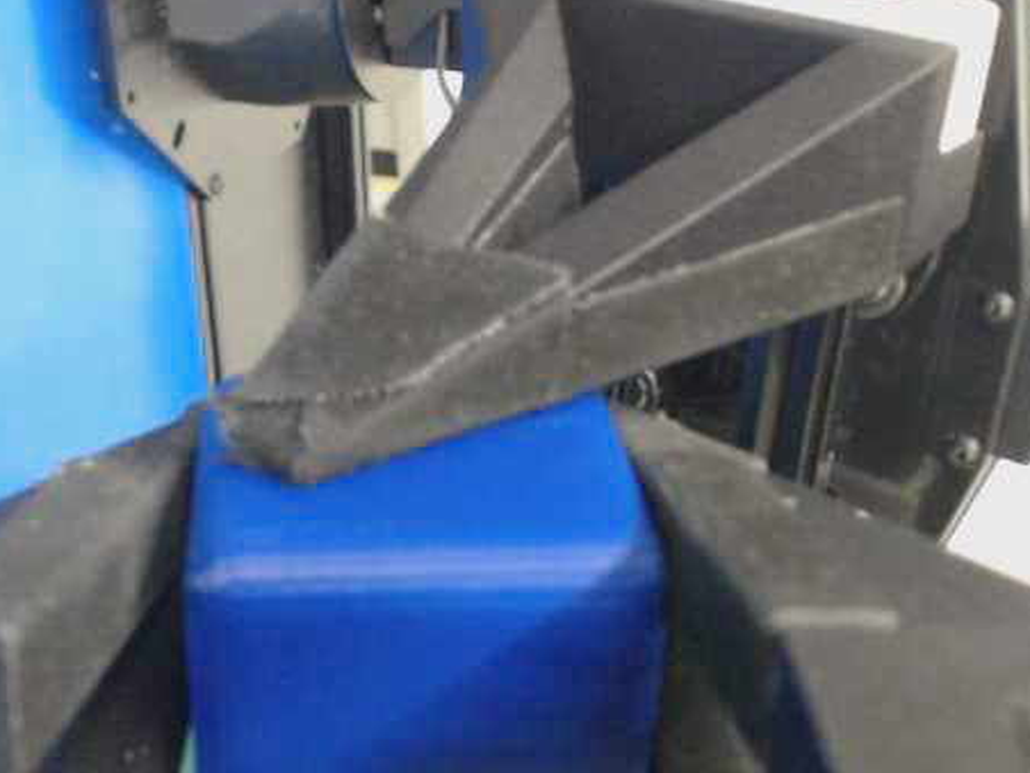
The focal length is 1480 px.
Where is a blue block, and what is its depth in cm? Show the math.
Pixel: (429, 630)
Edges: (187, 639), (664, 639)
Size in pixels = 664 − 187 = 477 px
Physical size ≈ 3.7 cm
Depth = focal length × physical size / size in pixels = 1480 × 3.7 / 477 = 11.5 cm
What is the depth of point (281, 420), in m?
0.12
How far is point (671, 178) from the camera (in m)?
0.15
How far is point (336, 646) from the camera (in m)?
0.11
